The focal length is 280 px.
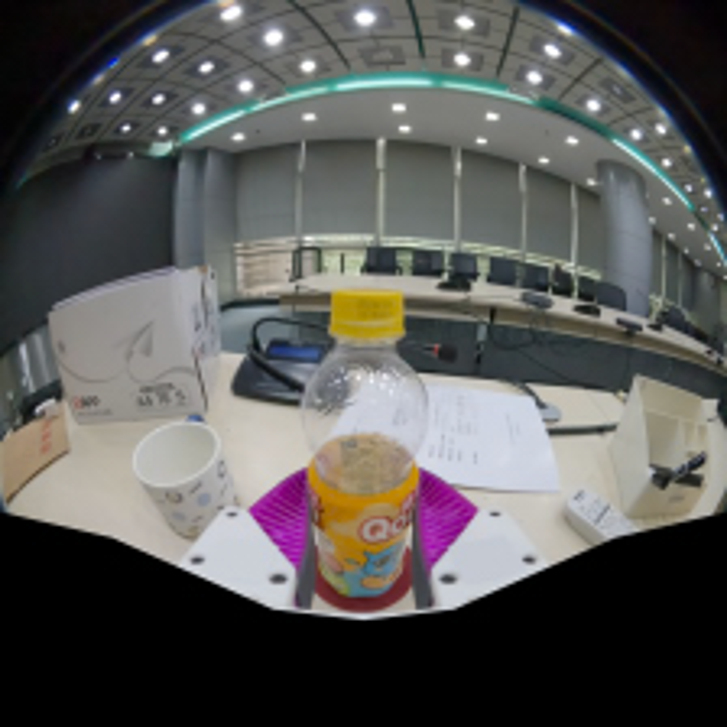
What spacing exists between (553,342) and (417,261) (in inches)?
113.68

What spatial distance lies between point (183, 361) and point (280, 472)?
0.21 meters

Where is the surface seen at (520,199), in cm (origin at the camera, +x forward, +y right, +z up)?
(407.7, 296.7, 308.3)

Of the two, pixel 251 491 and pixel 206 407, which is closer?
pixel 251 491

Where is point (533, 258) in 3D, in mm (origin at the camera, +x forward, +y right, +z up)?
(4510, 3295, 2029)

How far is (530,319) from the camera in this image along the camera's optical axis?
133.6cm

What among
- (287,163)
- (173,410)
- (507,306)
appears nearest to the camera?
(173,410)

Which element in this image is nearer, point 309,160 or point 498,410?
point 498,410

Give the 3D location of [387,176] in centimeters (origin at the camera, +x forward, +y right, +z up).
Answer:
(413.4, 41.2, 320.9)

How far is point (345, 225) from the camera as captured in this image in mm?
4505

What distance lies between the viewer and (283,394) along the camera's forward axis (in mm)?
430

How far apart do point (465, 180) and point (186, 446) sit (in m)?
5.46

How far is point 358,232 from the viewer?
179.06 inches

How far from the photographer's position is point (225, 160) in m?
3.53

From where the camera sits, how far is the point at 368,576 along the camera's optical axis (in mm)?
133

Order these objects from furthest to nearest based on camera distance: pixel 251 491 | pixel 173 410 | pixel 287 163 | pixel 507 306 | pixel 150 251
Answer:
pixel 287 163 → pixel 150 251 → pixel 507 306 → pixel 173 410 → pixel 251 491

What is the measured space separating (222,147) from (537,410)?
5.54 m

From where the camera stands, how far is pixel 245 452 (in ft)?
1.06

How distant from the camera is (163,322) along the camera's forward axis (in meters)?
0.31

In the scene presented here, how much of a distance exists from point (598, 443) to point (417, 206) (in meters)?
4.95

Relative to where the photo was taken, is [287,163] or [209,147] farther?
[287,163]

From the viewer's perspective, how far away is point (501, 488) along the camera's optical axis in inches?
10.35

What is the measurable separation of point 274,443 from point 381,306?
0.997 ft
